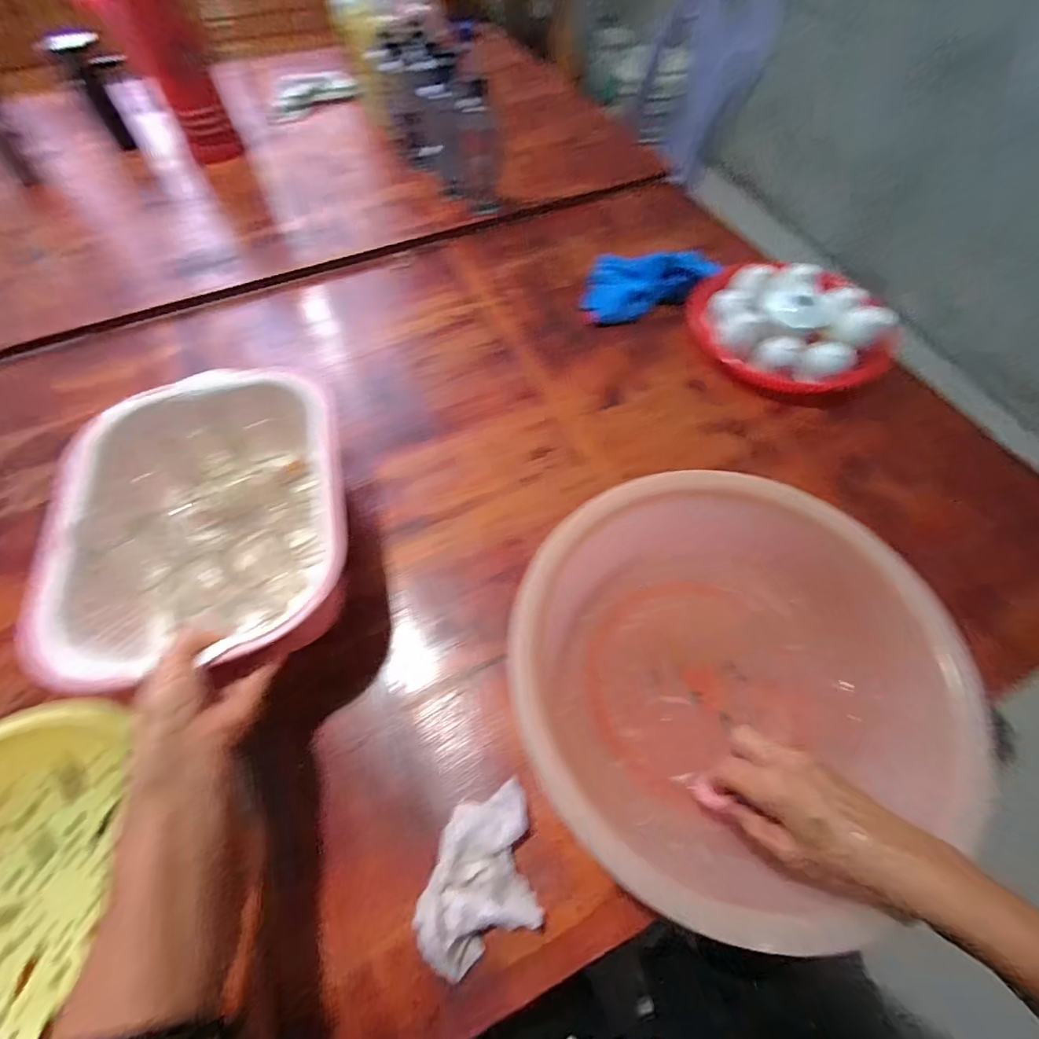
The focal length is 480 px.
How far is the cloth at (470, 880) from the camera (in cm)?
36.9
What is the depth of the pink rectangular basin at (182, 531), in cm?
45.6
